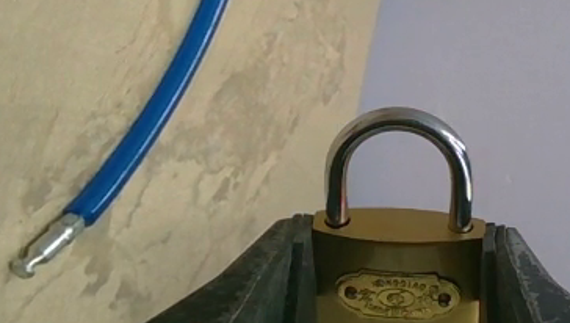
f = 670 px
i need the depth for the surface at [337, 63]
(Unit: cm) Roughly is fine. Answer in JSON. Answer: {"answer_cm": 62}
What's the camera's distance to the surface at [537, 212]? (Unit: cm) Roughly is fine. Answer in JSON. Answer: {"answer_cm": 68}
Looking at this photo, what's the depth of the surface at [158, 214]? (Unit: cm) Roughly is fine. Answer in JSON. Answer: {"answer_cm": 40}
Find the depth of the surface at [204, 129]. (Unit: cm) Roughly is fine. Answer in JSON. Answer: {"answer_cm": 42}
